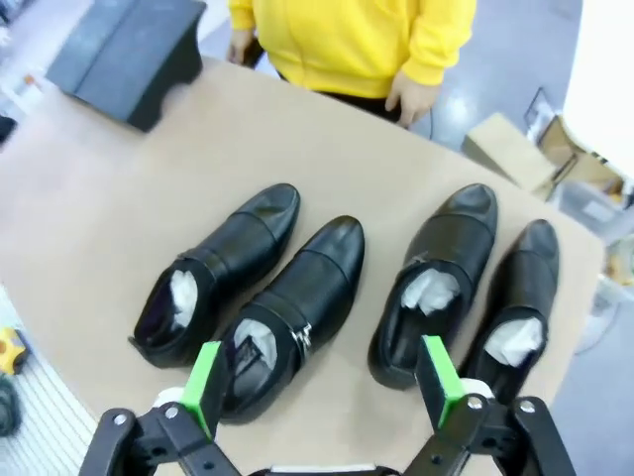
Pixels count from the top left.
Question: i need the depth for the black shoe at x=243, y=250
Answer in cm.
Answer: 39.9 cm

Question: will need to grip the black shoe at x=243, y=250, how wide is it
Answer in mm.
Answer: 73 mm

